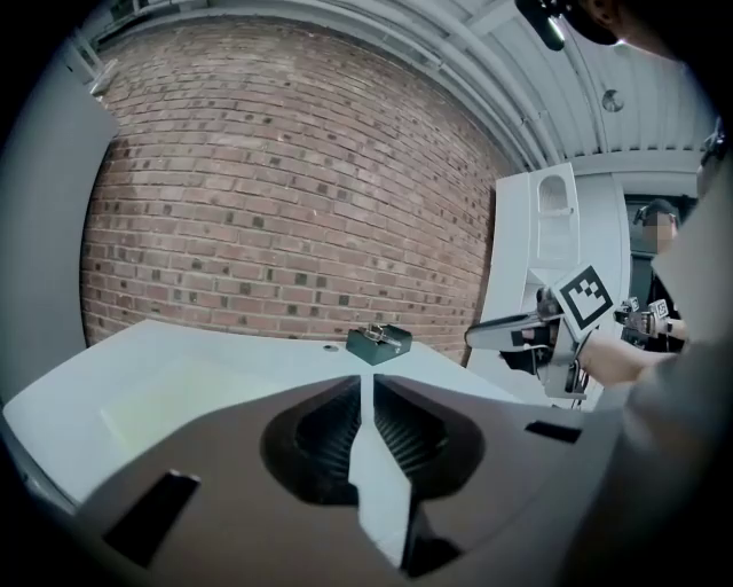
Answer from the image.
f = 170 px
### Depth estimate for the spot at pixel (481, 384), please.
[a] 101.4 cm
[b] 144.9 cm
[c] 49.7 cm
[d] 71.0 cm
c

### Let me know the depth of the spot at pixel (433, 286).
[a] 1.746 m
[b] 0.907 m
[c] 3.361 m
b

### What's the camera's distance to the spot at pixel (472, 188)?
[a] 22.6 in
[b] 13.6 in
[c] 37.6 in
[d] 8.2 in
c

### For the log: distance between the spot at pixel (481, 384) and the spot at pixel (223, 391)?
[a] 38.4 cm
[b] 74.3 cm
b

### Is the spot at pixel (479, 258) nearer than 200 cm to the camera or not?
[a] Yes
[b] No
a

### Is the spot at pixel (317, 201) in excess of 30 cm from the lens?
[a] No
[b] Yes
b

